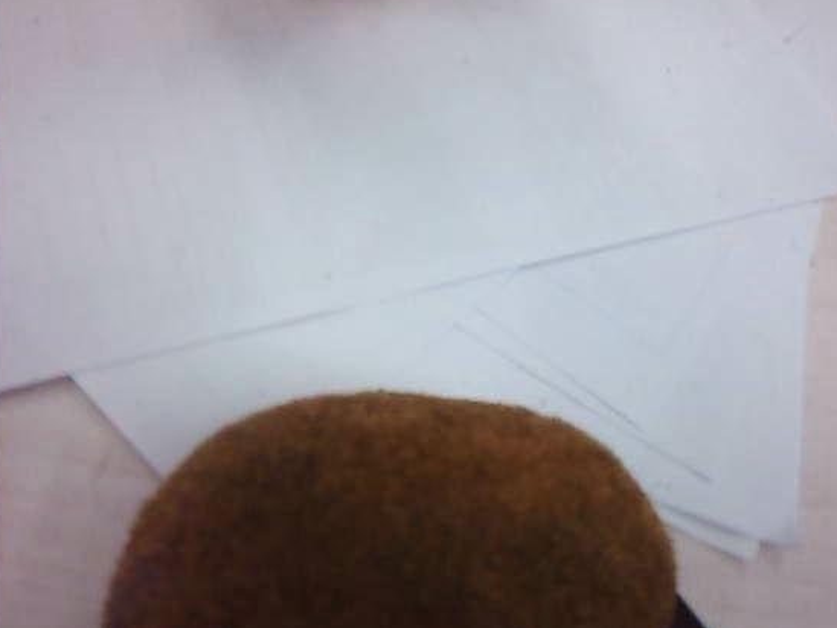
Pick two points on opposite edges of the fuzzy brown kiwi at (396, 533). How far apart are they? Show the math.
Actual size ≈ 6.8 cm
Edge pixels: (131, 533), (665, 533)
Size in pixels = 665 - 131 = 534 px
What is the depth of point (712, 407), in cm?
15.7
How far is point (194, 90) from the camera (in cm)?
16.8
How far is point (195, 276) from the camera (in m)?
0.14
